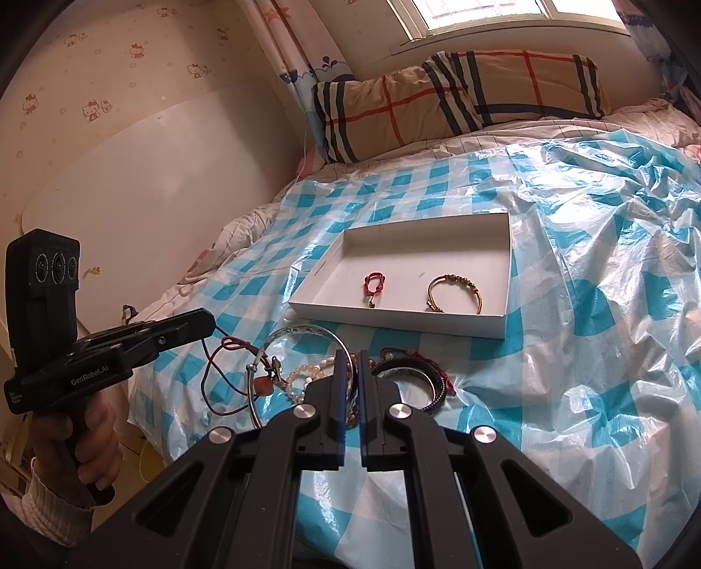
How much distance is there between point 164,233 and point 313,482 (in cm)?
91.3

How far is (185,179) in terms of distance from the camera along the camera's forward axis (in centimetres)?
79.7

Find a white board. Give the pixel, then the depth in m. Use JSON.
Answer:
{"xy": [145, 175], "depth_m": 0.657}

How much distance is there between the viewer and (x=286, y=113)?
3.845 ft

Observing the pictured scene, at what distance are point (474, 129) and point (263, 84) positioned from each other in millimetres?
1081

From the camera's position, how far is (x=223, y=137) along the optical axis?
0.906 m

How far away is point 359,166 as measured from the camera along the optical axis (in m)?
0.953

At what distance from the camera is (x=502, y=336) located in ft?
0.748

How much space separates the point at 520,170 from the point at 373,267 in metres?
0.398

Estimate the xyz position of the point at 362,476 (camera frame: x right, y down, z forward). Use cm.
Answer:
(0.8, 13.5, 16.5)

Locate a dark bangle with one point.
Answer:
(416, 381)

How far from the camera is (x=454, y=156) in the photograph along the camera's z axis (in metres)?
0.684

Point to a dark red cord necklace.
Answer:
[224,377]

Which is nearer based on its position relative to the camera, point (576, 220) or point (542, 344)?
point (542, 344)

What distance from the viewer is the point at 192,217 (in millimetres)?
833

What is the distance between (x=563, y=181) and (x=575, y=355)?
378 millimetres

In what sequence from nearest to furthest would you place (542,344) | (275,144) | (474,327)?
(542,344), (474,327), (275,144)

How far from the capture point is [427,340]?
0.896ft

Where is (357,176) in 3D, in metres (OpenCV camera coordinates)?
(0.019, -0.407, 0.874)

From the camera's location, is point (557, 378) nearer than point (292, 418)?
No
